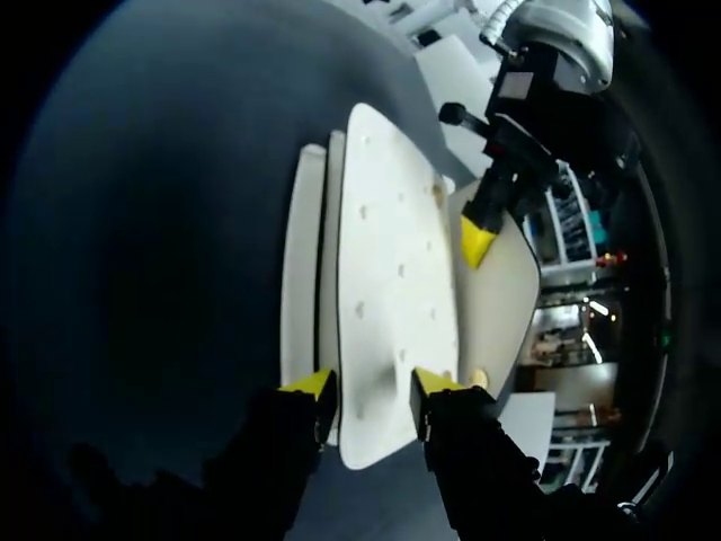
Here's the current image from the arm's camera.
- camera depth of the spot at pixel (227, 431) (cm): 9.6
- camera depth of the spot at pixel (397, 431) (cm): 12.7
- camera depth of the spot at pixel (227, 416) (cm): 9.8
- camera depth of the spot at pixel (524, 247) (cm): 14.1
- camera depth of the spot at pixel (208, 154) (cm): 10.6
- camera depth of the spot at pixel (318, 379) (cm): 9.7
